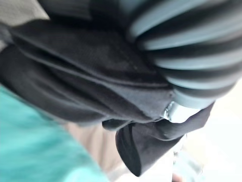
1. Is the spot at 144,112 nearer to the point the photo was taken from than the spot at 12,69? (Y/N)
Y
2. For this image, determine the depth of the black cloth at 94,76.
0.075 metres
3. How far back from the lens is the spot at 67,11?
0.068 metres
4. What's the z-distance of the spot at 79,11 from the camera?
0.065 metres
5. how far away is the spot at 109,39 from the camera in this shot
0.071 metres
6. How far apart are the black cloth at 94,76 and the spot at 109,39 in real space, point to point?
0.024 metres
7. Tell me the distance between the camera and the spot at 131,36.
0.068 metres
